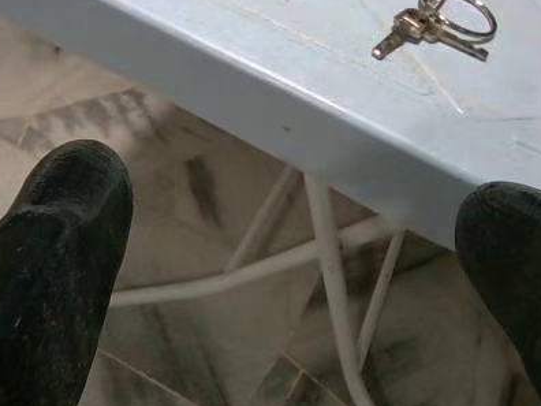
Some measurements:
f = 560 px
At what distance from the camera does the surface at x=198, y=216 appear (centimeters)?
97.4 cm
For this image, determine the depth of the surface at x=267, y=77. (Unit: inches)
8.5 in
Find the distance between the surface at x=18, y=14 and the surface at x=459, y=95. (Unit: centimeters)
20.2 cm
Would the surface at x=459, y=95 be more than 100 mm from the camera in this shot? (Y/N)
Y
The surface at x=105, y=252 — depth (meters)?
0.086 m
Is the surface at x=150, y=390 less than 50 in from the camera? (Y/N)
Y
